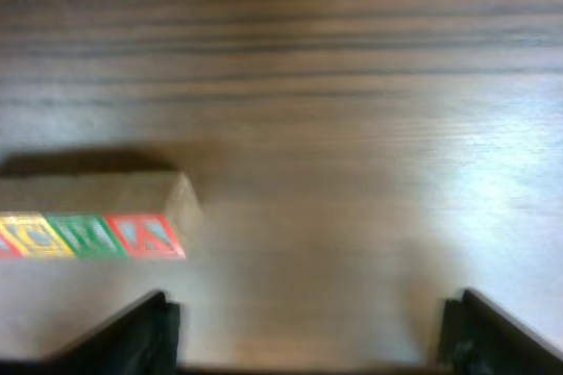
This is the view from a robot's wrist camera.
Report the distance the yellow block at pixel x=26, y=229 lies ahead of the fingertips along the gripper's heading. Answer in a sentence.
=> Projected onto the approach axis, the distance from the fingertips to the yellow block at pixel x=26, y=229 comes to 0.066 m.
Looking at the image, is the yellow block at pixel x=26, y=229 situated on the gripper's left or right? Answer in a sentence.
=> The lateral correction needed for the yellow block at pixel x=26, y=229 is to the left.
